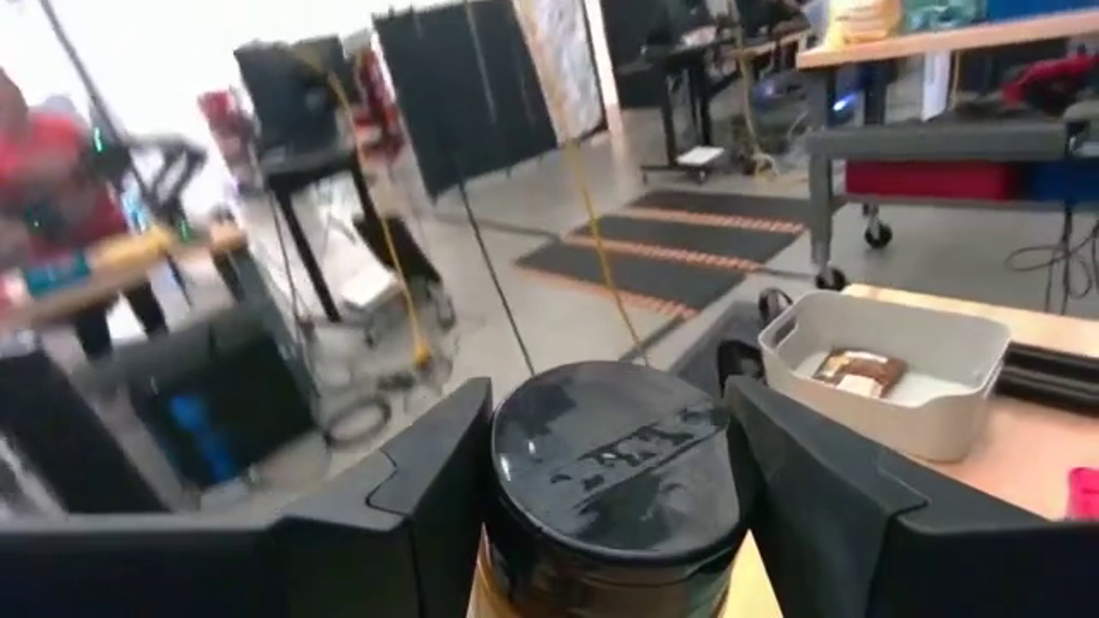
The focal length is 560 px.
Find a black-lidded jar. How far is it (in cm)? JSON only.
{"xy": [624, 496], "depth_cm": 8.2}
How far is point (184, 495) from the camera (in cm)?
206.1
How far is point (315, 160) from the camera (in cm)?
257.4
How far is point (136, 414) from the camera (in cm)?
188.0
